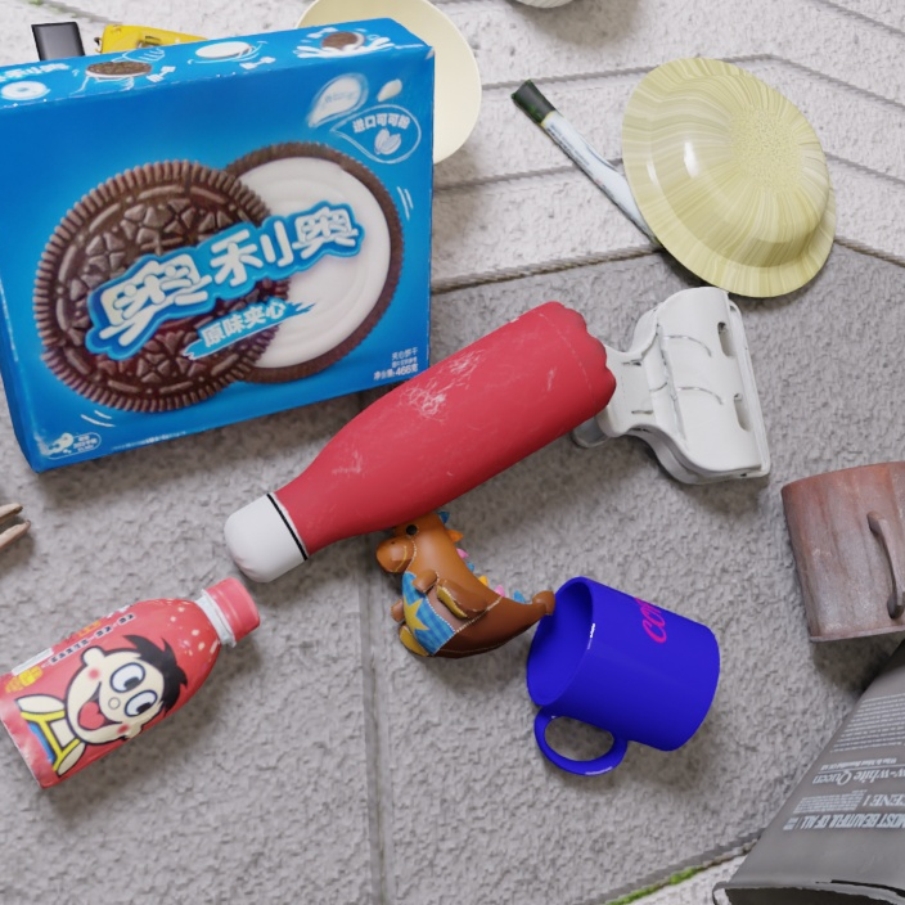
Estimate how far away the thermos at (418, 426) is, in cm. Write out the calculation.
Edges: (230, 557), (600, 342)
Physical span parallel to the image plane: about 24.5 cm
Span in the image = sqrt((600 - 230)^2 + (557 - 342)^2) = 428 px
Focal length: about 1180 px
Distance from the camera = focal length * physical span / span in the image = 1180 * 24.5 / 428 = 67.5 cm
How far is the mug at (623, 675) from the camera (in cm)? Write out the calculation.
Edges: (588, 578), (588, 774)
Physical span parallel to the image plane: about 11.6 cm
Span in the image = 774 - 578 = 196 px
Distance from the camera = focal length * physical span / span in the image = 1180 * 11.6 / 196 = 69.8 cm
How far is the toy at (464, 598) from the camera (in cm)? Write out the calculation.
Edges: (390, 607), (554, 607)
Physical span parallel to the image plane: about 9.6 cm
Span in the image = 554 - 390 = 164 px
Distance from the camera = focal length * physical span / span in the image = 1180 * 9.6 / 164 = 69.1 cm
